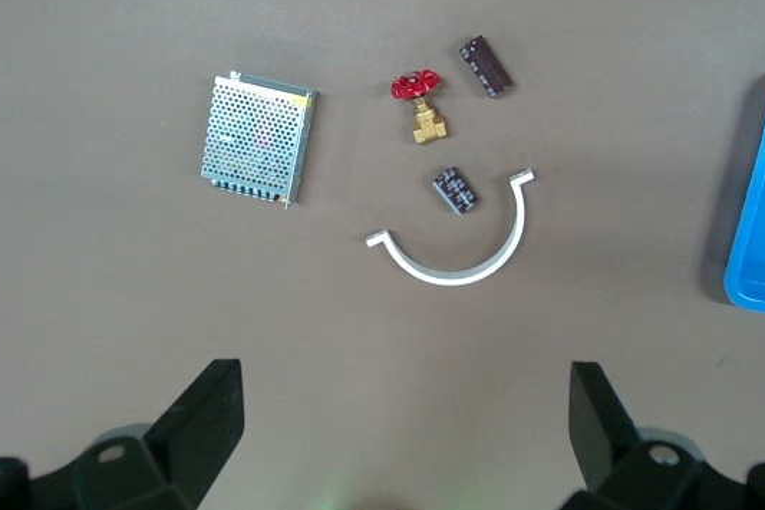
the perforated metal box at column 259, row 124 depth from viewpoint (millimeters): 594
the perforated metal box at column 259, row 124 real width (millimeters): 106
